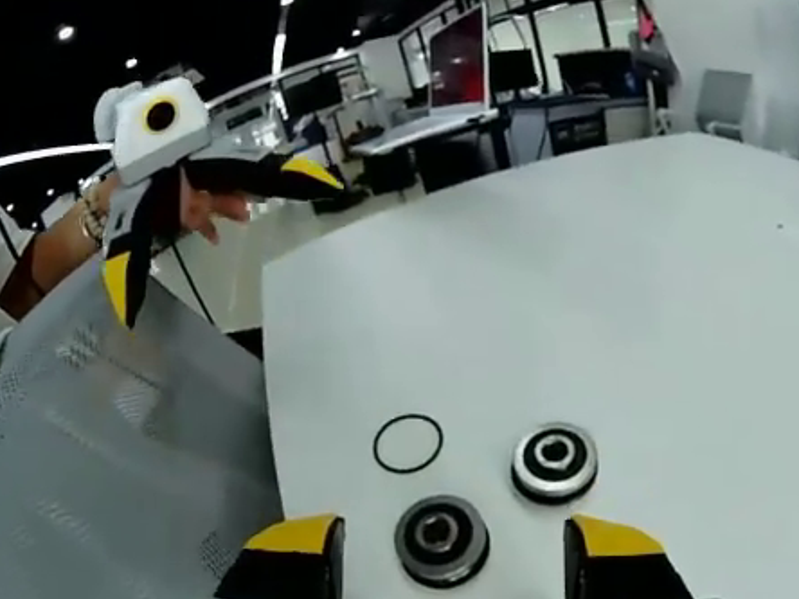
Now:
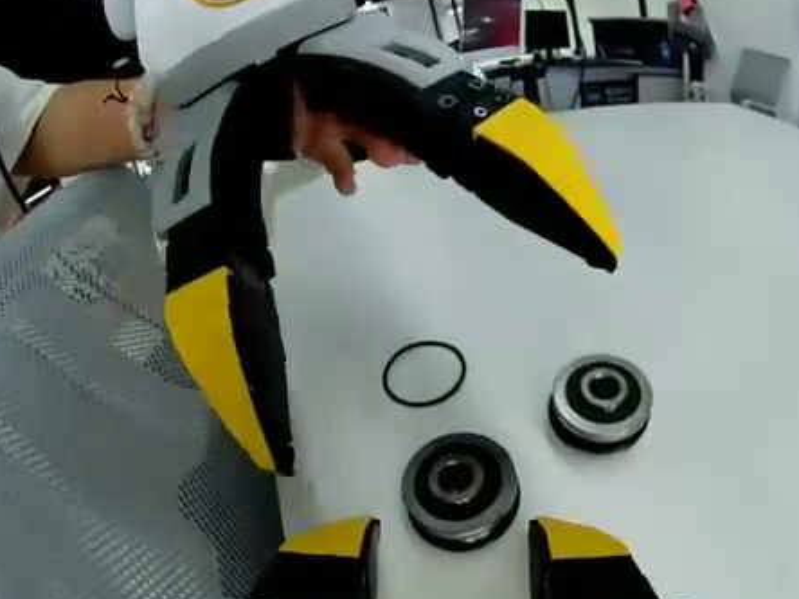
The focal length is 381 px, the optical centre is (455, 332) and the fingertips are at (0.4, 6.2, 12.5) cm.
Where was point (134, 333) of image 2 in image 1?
[134, 396]
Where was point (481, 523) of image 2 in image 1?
[460, 565]
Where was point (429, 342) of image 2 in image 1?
[411, 415]
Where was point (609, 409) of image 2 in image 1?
[560, 468]
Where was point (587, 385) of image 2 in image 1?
[540, 451]
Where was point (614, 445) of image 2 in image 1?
[567, 497]
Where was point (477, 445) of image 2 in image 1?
[453, 505]
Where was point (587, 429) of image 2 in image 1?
[543, 487]
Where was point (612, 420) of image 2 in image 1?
[564, 477]
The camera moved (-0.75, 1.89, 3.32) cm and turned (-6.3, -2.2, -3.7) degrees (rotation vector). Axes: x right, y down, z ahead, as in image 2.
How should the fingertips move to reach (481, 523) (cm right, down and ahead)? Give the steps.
In image 1: (460, 565)
Lens distortion: too large to triangulate
Depth by eye: about 11.4 cm
Right of the camera: about 0.9 cm
Down from the camera: about 6.3 cm
Offset = (right, down, depth) - fingertips = (0.9, 6.3, 11.4) - (0.4, 6.2, 12.5) = (0.5, 0.1, -1.1) cm
Between the fingers? yes
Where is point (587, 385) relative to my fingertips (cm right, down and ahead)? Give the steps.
In image 1: (540, 451)
Lens distortion: small
Corrected for the turn = (540, 451) rotated by (6.3, 2.2, 3.7) degrees = (546, 413)
Parallax in x = 546 - 587 = -41 px
Pixels from centre = 546 - 455 = 91 px
Depth = (focal length * move right - pixels from centre * move ahead) / parallax = (381 * (-0.75) - 91 * 3.32) / (-41) = (-285.75 - 302.12) / (-41) = -587.87 / (-41) = 14.3 cm
Right of the camera: about 5.2 cm
Down from the camera: about 2.1 cm
Offset = (right, down, depth) - fingertips = (5.2, 2.1, 14.3) - (0.4, 6.2, 12.5) = (4.8, -4.1, 1.8) cm
Between the fingers? no
